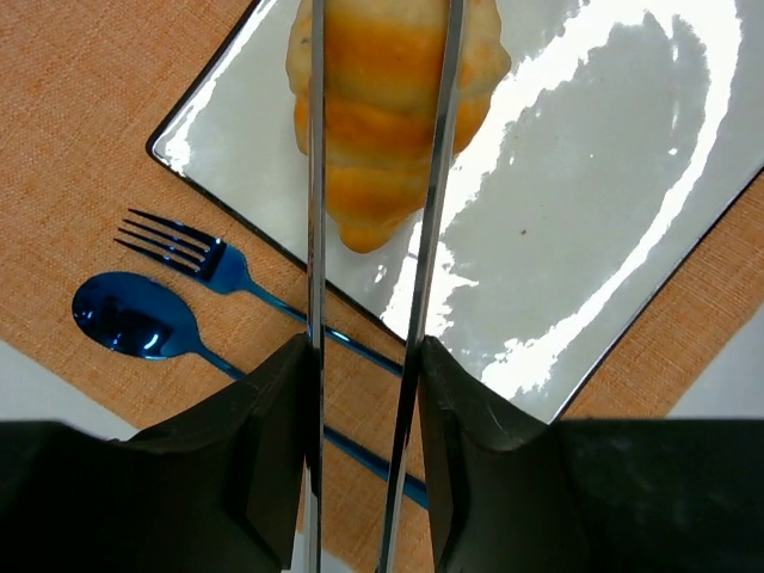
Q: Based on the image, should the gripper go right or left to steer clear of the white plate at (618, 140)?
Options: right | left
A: left
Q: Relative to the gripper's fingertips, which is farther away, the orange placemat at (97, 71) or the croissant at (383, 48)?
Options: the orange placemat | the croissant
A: the orange placemat
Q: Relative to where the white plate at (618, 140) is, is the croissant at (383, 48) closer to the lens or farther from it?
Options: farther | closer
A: closer
